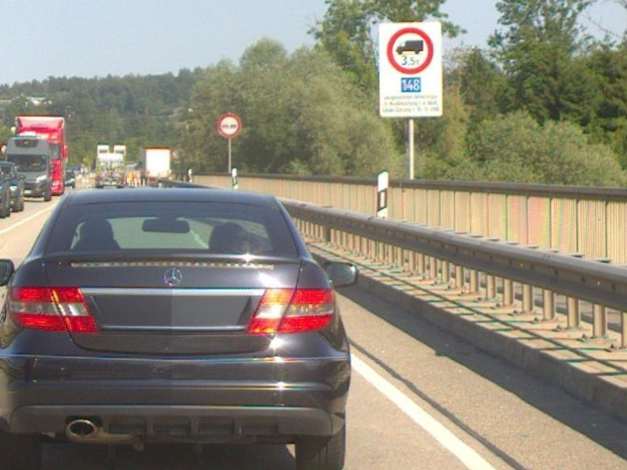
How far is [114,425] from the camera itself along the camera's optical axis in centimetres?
1357

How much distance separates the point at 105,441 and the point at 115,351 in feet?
1.36

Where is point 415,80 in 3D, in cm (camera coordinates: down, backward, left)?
(-249, -5078, -165)

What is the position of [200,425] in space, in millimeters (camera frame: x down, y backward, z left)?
(826, -13612, 491)

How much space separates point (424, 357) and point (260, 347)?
10.2 metres

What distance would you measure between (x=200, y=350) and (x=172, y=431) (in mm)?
375

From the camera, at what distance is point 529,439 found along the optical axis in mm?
17192

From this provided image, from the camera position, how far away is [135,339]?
537 inches

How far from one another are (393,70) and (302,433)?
121 ft

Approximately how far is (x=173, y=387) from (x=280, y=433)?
514mm

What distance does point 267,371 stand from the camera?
13.7m

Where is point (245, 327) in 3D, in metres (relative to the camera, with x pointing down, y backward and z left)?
(0.41, -13.75, 0.30)

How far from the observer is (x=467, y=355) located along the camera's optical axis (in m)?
24.3

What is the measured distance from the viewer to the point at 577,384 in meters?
20.8

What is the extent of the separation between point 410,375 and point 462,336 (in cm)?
490

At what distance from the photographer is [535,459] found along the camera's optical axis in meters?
16.0

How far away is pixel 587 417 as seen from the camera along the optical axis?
1850 cm

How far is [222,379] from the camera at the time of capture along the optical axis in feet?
44.7
